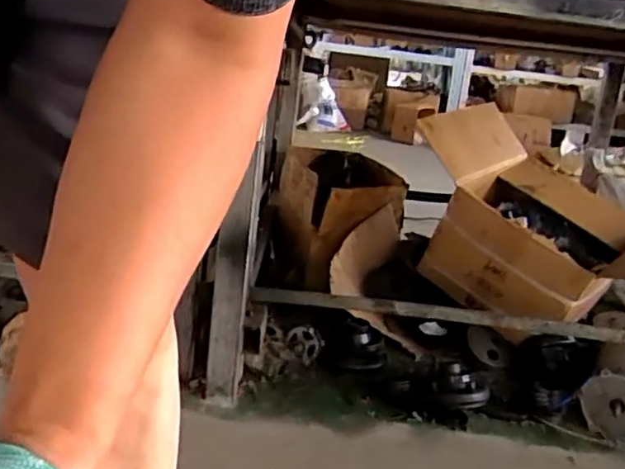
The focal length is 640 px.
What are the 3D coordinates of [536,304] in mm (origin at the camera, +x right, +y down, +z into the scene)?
(455, 140, 1309)

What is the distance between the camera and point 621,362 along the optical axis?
1254 mm

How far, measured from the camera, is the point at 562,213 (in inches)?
59.89

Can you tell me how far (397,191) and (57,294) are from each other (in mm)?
1344

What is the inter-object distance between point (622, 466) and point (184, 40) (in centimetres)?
123.6

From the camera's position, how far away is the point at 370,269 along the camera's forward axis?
1.556 m

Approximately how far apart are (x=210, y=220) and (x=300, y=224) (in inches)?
49.42

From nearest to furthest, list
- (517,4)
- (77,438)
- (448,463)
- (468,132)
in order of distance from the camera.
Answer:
(77,438)
(517,4)
(448,463)
(468,132)

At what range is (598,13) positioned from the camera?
0.954 metres

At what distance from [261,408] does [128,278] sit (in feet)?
3.061

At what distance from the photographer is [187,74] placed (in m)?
0.335

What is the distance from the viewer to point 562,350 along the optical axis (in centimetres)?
133.6

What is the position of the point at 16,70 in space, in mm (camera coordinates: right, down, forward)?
(-203, -112, 431)

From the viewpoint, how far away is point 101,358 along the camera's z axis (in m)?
0.312

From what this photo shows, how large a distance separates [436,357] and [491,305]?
0.585 feet

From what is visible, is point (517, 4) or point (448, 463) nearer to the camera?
point (517, 4)

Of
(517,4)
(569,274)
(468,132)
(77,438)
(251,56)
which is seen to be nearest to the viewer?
(77,438)

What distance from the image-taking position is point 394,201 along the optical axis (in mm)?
1611

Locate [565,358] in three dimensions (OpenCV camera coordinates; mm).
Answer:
(521, 254, 1335)

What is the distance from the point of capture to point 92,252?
32.6cm

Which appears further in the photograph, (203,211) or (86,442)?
(203,211)

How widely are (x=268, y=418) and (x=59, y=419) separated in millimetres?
912

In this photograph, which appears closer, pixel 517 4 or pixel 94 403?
pixel 94 403
